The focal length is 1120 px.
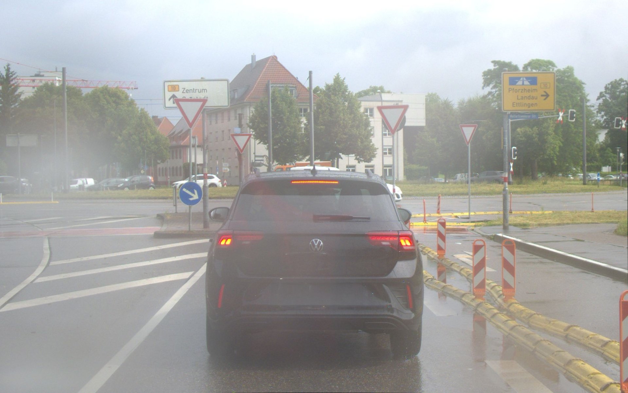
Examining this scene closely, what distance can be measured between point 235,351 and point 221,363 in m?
0.15

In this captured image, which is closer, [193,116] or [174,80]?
[193,116]

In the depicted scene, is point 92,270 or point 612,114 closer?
point 92,270

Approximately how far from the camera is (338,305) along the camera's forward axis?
28.4 feet

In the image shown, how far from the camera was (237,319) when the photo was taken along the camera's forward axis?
8.53 metres

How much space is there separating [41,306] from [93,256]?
26.2ft

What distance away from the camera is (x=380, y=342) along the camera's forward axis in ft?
28.1

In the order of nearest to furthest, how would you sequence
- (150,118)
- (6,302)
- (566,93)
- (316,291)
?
(316,291) → (6,302) → (150,118) → (566,93)

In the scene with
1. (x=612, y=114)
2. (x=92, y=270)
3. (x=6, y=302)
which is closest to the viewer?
(x=6, y=302)

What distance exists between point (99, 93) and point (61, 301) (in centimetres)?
1790

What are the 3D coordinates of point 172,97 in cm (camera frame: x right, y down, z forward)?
(-382, -259, 3082)

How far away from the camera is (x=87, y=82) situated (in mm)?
30750

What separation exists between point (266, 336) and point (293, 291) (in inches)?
15.6

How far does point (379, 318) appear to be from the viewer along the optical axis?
8533 mm

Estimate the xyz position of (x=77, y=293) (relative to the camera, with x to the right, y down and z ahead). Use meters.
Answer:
(-3.06, 1.30, 14.62)

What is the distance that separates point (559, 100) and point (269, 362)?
24233 millimetres

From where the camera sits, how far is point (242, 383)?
8.50 meters

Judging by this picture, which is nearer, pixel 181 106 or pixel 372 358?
pixel 372 358

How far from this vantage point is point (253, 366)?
8576 mm

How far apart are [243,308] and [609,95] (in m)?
24.3

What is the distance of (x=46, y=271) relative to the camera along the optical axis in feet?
60.2

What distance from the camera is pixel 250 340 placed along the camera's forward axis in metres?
8.52

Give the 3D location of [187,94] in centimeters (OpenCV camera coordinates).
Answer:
(-347, -272, 3120)
